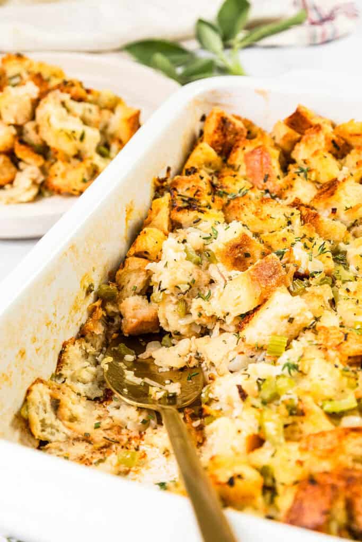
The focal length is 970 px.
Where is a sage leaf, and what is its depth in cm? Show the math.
Position in the image: (271, 29)
Edge pixels: (237, 44), (306, 14)
Span in pixels = sqrt((306 - 237)^2 + (44 - 14)^2) = 75 px
Actual span ≈ 6.0 cm
Distance from the camera = focal length * actual span / span in pixels = 970 * 6.0 / 75 = 77.6 cm
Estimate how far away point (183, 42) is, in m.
0.805
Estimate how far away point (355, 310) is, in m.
0.444
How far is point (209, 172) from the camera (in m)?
0.539
